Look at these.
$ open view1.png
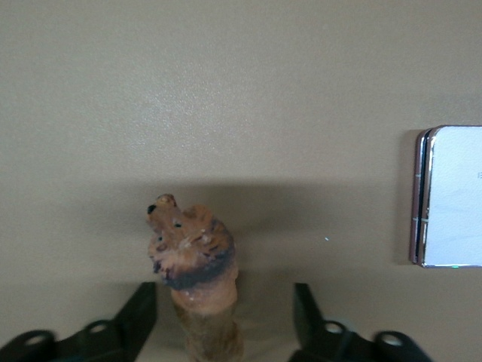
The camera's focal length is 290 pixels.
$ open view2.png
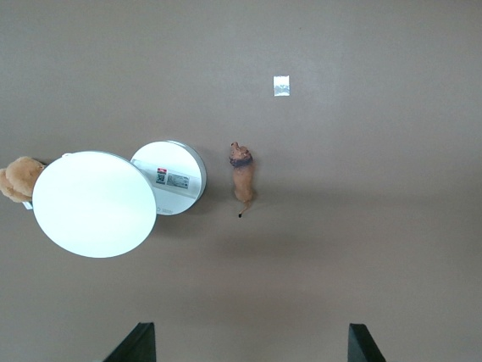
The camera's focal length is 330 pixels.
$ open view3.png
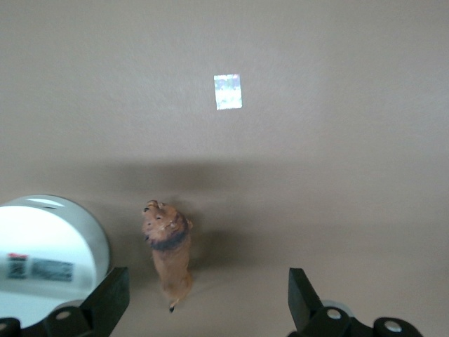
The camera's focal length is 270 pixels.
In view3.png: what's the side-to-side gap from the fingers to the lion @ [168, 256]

It comes to 3.4 cm left.

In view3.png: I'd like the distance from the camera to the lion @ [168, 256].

Estimated at 20.7 cm.

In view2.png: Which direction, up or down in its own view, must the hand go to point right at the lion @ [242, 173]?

Up, as the camera sees it.

